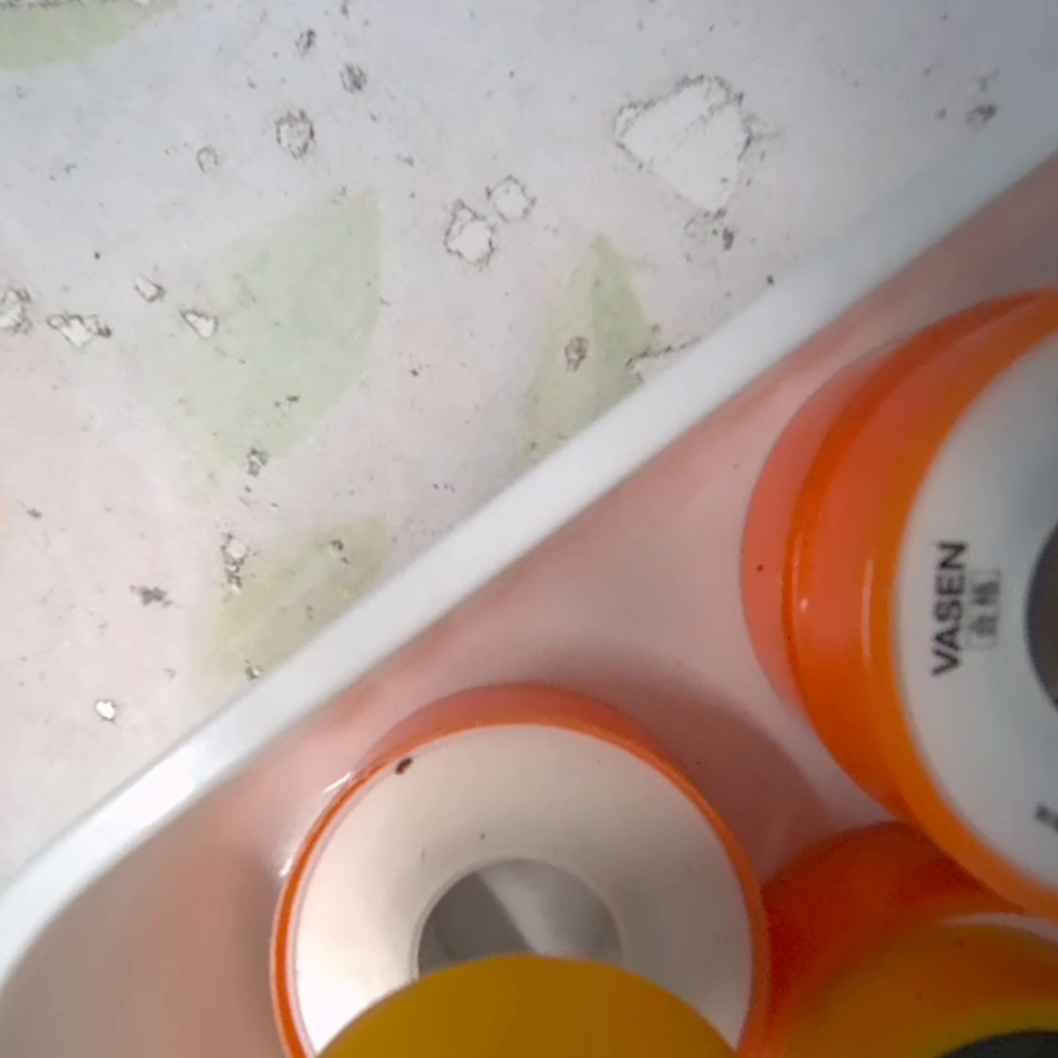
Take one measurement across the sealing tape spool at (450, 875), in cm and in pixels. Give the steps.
Real span ≈ 6.6 cm
Opposite edges: (286, 885), (745, 858)
Apparent span = √((745 − 286)² + (885 − 858)²) = 460 px
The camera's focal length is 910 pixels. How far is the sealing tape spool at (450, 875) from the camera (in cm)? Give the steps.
Distance = focal length × real span ÷ apparent span = 910 × 6.6 ÷ 460 = 13.1 cm
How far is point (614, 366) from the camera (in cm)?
15.1
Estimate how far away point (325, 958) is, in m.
0.134
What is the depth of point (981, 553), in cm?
9.9
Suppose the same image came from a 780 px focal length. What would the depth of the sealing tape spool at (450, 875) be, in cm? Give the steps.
Distance = focal length × real span ÷ apparent span = 780 × 6.6 ÷ 460 = 11.2 cm
